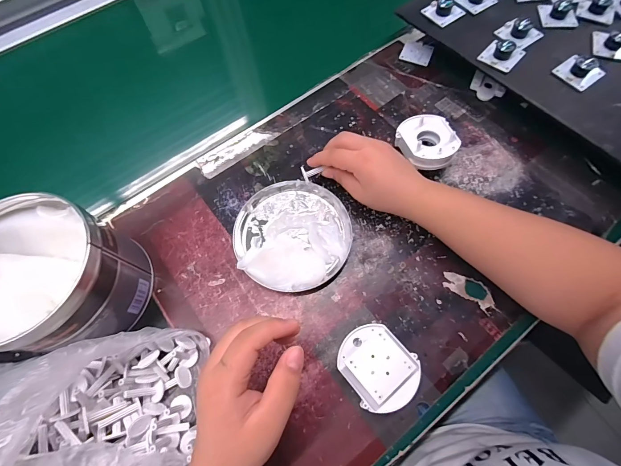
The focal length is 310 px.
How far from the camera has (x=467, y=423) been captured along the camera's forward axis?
1.430 feet

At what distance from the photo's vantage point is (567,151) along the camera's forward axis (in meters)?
0.374

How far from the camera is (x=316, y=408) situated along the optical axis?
0.943 ft

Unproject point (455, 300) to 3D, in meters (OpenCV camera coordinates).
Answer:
(0.148, 0.070, 0.319)

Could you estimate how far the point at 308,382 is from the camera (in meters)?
0.296

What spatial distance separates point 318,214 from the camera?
36.5 centimetres

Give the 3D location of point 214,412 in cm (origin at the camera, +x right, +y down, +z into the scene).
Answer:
(-6.1, 11.5, 20.0)

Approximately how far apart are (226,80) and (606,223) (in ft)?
3.300

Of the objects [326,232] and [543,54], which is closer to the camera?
[326,232]

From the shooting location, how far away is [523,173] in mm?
372

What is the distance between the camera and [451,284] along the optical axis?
325 mm

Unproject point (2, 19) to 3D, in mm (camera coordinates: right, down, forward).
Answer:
(-587, -407, 594)

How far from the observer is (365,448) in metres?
0.274

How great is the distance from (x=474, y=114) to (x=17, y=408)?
0.532 metres

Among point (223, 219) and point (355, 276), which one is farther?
point (223, 219)

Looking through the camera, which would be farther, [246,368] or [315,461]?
[315,461]

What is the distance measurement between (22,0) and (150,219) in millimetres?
611

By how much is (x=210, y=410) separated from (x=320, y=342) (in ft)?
0.429

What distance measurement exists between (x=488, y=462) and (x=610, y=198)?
31.4cm

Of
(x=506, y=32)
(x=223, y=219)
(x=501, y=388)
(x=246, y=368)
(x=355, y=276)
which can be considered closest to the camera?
(x=246, y=368)

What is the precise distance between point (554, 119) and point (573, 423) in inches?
27.13

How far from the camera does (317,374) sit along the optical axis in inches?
11.76

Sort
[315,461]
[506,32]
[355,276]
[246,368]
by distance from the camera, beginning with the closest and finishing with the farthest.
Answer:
[246,368] < [315,461] < [355,276] < [506,32]
